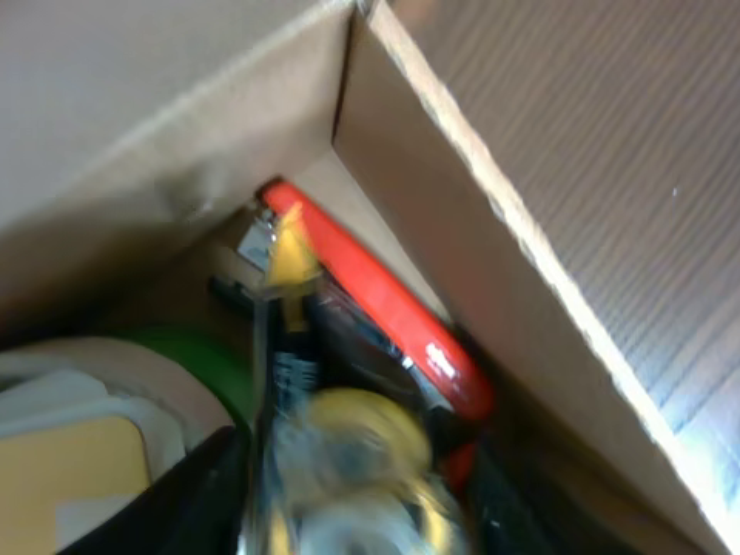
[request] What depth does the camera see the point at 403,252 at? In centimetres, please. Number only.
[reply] 18.7
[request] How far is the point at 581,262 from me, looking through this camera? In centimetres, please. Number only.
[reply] 20.4
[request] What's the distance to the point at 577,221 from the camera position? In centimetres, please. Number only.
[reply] 20.4
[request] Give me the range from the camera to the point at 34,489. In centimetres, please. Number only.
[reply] 8.3
